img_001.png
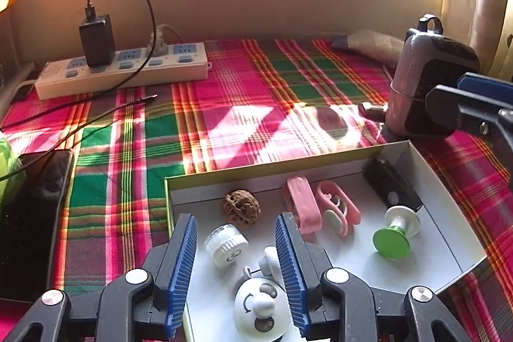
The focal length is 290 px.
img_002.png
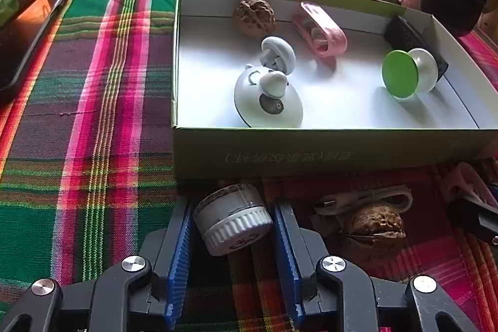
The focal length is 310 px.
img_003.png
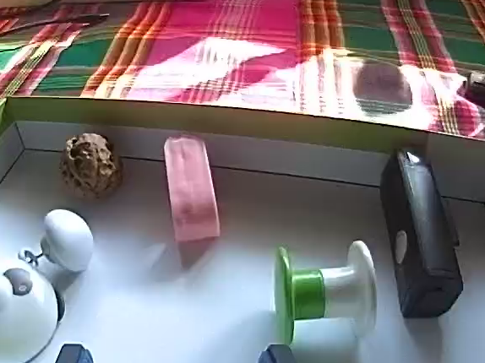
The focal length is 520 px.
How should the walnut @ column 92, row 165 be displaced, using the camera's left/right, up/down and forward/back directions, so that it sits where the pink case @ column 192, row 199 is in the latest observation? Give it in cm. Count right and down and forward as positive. (4.2, 1.6, -1.8)
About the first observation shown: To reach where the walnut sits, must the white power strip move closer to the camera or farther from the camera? closer
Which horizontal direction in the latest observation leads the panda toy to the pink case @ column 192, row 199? right
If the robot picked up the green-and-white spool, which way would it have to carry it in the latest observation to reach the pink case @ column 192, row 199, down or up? up
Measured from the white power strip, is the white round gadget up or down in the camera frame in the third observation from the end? down
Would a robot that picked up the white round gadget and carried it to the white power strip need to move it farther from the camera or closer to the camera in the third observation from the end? farther
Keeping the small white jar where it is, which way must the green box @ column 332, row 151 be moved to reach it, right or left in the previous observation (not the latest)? left
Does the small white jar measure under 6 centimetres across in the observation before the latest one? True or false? True
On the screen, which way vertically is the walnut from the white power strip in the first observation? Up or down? down
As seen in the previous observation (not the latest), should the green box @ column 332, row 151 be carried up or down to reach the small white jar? down
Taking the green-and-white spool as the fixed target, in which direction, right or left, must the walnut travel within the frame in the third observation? right
